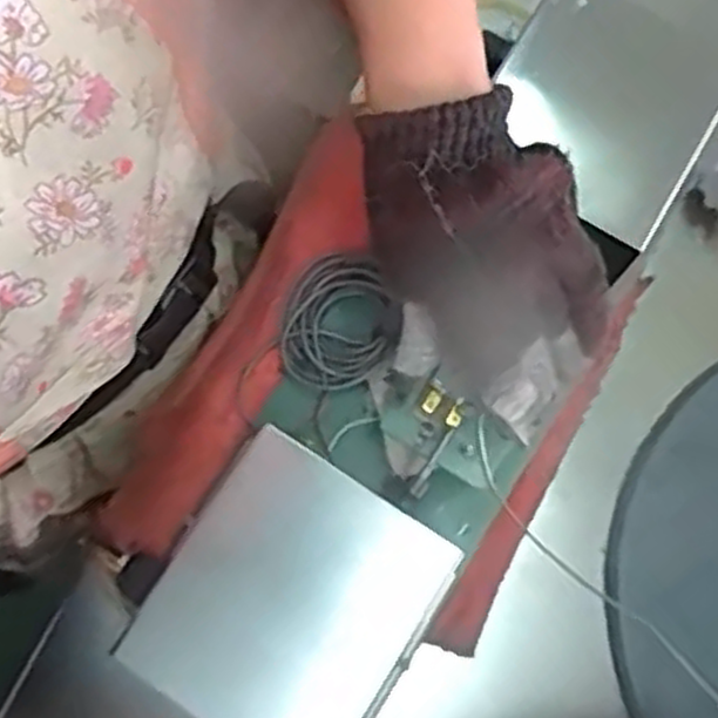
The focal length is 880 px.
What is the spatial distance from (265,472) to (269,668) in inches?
5.11

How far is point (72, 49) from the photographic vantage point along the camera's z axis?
26.3cm

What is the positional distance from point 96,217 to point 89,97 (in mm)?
41

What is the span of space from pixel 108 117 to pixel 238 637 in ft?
1.307

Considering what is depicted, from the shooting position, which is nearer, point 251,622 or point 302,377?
point 302,377

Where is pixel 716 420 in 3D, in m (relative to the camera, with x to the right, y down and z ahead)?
(0.198, 0.034, 0.497)

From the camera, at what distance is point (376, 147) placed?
1.275 feet

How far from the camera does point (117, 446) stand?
458 mm

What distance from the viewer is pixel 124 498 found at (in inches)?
18.47

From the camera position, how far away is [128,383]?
1.424ft

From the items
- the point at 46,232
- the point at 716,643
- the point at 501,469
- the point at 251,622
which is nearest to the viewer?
the point at 46,232

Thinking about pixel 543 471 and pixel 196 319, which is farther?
pixel 543 471

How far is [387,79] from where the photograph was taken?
0.386m

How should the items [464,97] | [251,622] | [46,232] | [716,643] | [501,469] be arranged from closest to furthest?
[46,232] < [464,97] < [501,469] < [716,643] < [251,622]

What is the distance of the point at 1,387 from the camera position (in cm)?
28.6

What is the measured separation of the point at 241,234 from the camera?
1.568 ft

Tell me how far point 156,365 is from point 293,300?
97 millimetres

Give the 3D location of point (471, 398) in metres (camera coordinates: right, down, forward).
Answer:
(0.054, 0.019, 0.428)

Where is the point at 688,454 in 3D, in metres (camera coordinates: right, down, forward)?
(0.183, 0.053, 0.498)

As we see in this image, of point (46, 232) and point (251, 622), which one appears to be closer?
point (46, 232)

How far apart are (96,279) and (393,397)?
0.226 meters

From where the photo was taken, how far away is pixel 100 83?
0.904 ft

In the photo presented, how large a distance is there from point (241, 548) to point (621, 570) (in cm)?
25.5
